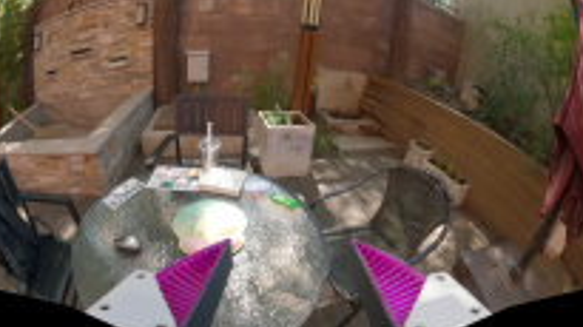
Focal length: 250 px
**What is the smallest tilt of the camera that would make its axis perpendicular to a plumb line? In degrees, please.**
30°.

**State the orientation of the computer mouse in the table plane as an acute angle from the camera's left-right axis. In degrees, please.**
6°.

